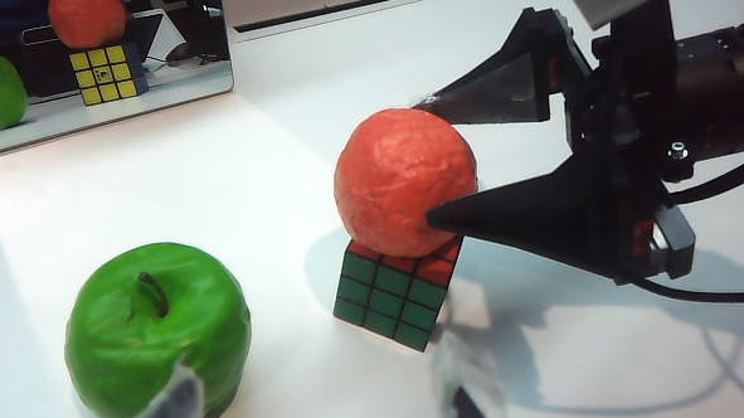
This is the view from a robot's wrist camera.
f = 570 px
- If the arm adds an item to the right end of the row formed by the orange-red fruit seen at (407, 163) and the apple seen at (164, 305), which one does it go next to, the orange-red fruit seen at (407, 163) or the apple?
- the orange-red fruit
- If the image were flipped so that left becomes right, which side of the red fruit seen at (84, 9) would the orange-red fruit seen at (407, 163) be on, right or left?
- left
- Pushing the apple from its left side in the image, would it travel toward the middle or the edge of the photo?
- the middle
